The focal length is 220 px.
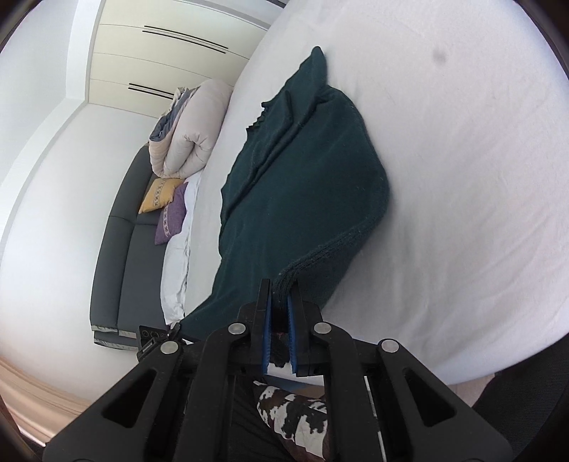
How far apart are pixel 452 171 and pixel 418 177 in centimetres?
3.0

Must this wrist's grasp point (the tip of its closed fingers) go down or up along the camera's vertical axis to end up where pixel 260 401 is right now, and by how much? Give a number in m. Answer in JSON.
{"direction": "down", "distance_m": 0.329}

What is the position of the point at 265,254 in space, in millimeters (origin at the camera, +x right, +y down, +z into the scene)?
(-19, 31, 332)

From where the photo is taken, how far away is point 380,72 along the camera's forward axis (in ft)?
0.60

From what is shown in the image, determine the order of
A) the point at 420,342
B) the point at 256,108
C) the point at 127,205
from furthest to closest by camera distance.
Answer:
1. the point at 127,205
2. the point at 256,108
3. the point at 420,342

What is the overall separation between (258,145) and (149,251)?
1630 millimetres

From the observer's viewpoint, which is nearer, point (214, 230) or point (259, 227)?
point (259, 227)

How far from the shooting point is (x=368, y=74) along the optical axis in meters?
0.20

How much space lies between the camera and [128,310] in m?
1.36

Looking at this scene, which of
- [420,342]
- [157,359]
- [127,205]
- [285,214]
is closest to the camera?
[157,359]

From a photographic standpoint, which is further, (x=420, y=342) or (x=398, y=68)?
(x=398, y=68)

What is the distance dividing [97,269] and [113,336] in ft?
1.85

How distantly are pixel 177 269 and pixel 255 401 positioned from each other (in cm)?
103.1

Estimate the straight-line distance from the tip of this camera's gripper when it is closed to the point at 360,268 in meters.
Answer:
0.08

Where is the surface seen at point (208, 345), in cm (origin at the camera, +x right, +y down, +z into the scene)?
(-2.5, 4.0, 7.0)

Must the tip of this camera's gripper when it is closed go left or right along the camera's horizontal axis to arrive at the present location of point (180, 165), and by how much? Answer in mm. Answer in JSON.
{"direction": "left", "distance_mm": 735}

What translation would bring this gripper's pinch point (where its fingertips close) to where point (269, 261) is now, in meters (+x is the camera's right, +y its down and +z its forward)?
(-0.013, 0.003, 0.188)

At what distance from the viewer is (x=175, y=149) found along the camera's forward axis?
52.53 inches

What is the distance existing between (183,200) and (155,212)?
0.43 meters

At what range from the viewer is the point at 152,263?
1603 mm

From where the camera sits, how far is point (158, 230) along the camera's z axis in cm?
164.5

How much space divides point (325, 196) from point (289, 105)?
0.23 metres

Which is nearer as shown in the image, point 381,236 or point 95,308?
point 381,236

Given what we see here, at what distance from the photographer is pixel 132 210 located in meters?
1.75

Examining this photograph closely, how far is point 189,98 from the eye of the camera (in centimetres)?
133.5

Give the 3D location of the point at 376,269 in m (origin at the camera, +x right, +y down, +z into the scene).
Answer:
(0.076, 0.028, 0.160)

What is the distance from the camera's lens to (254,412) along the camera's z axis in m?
0.36
